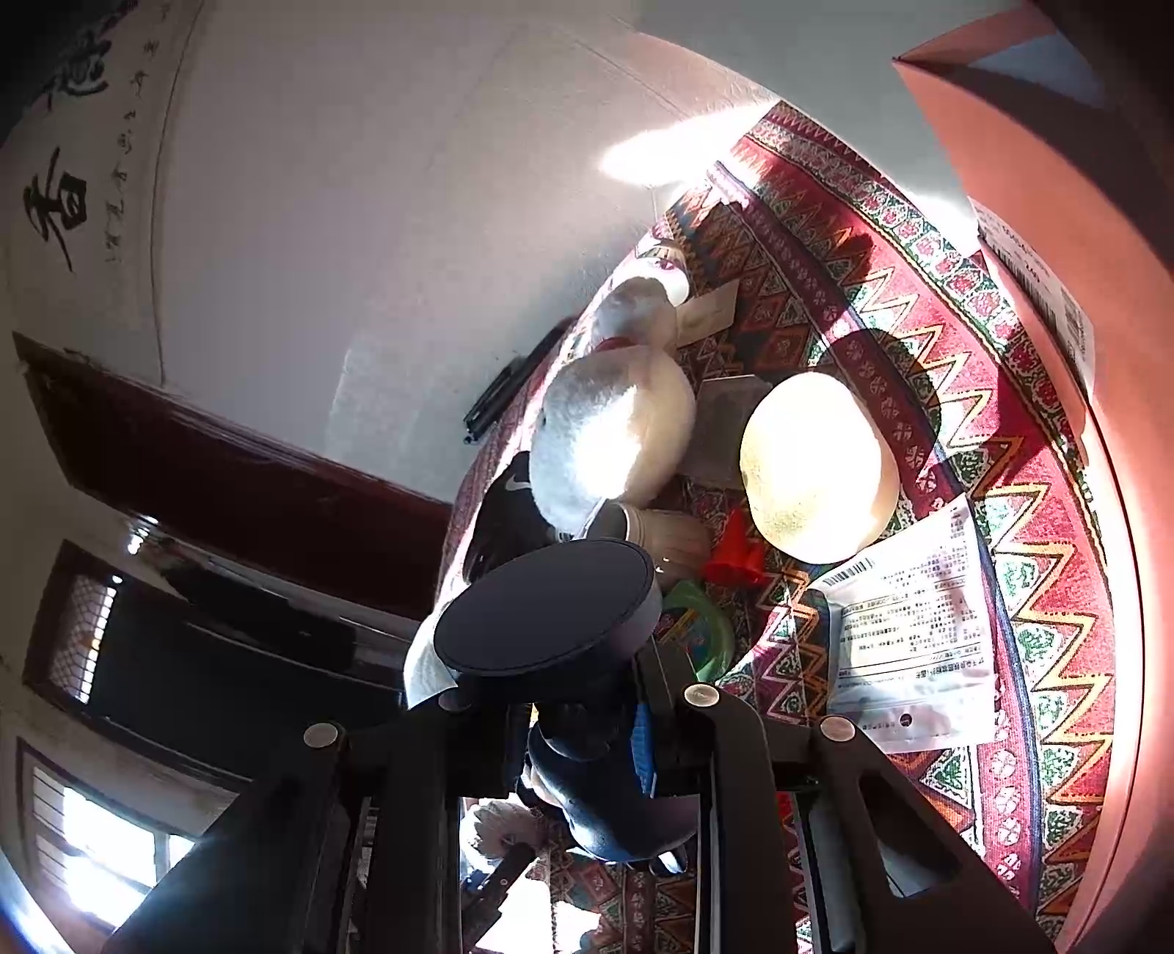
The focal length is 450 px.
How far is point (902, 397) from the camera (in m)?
0.180
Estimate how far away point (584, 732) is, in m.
0.096
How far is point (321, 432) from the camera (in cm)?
92.6
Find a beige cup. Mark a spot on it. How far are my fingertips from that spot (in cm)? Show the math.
Where the fingertips would meet: pixel (580, 621), depth ≈ 12.9 cm
Beige cup: pixel (674, 538), depth ≈ 26.2 cm
Forward = object depth - fingertip depth = 26.2 - 12.9 = 13.3 cm
Right of the fingertips ≈ 5.7 cm
Down from the fingertips ≈ -1.3 cm
Straight-line distance = sqrt(forward^2 + right^2 + down^2) = sqrt(13.3^2 + 5.7^2 + (-1.3)^2) = 14.5 cm
